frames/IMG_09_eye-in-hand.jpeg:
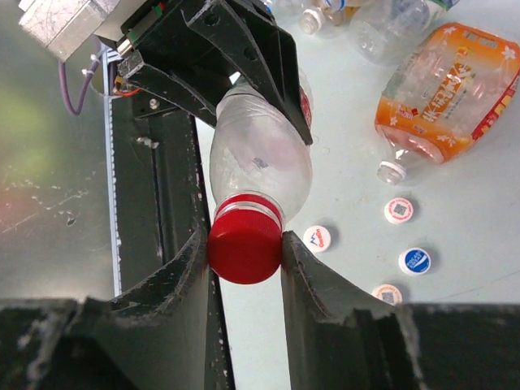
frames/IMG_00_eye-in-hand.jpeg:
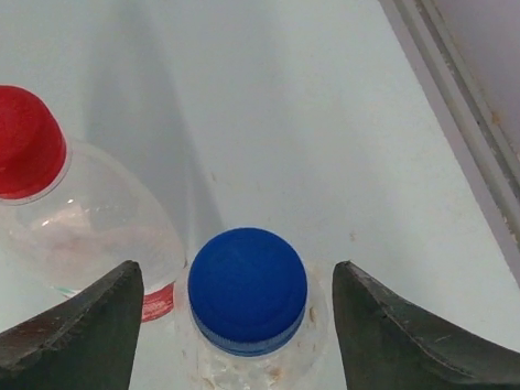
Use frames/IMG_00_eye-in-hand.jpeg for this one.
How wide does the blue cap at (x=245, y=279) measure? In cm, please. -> Around 3.0 cm.
